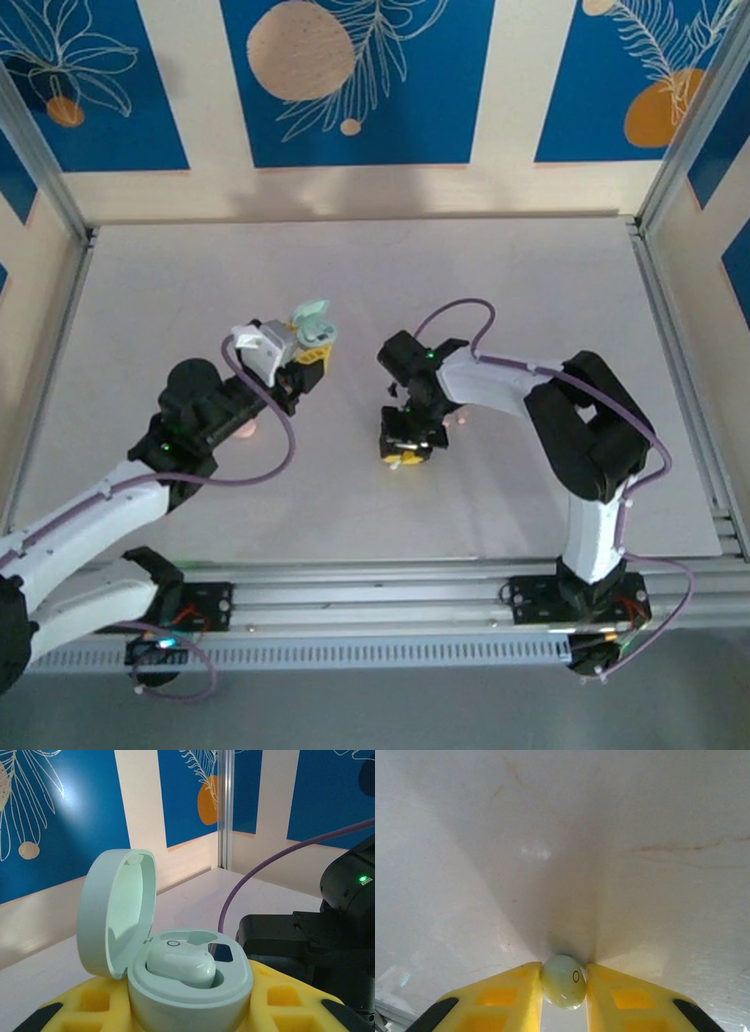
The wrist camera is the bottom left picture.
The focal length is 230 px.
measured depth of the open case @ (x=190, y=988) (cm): 6.0
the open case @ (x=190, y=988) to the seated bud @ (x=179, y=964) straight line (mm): 7
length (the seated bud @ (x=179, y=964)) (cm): 2.1
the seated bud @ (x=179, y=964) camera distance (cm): 6.5
